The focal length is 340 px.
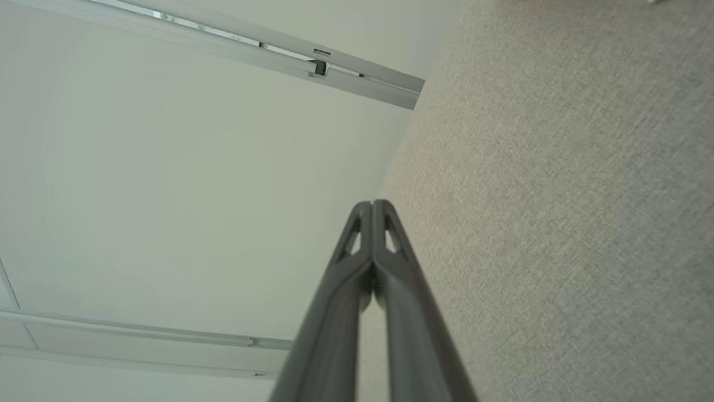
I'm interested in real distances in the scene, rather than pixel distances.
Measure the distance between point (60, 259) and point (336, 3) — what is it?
77.5cm

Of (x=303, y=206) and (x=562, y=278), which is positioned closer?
(x=562, y=278)

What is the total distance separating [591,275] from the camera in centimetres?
15.8

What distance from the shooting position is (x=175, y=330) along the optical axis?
90.2 cm

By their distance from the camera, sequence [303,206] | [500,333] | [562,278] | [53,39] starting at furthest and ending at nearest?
[303,206], [53,39], [500,333], [562,278]

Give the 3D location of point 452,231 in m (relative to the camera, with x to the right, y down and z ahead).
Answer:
(0.077, 0.025, 0.273)

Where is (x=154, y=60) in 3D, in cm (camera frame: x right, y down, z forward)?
(-33.1, -23.0, 53.1)

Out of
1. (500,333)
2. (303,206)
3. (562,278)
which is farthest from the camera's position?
(303,206)

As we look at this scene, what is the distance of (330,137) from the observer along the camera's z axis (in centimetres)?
67.9

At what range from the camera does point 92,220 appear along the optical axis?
2.215 feet

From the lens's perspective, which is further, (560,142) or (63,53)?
(63,53)

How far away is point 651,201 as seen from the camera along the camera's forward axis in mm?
138

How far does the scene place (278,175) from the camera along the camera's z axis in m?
0.69

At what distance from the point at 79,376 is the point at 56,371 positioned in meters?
0.06

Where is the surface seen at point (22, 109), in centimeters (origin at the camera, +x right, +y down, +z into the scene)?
(-56.3, -15.4, 53.7)

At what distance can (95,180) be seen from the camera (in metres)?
0.63

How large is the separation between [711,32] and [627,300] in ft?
0.38

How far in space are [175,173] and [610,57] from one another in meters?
0.68

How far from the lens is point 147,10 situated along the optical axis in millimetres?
484

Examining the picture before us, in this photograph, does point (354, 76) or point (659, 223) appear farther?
point (354, 76)

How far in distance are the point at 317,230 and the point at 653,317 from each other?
28.76 inches

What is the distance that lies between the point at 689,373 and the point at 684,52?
0.13 meters

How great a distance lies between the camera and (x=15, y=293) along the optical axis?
29.40 inches
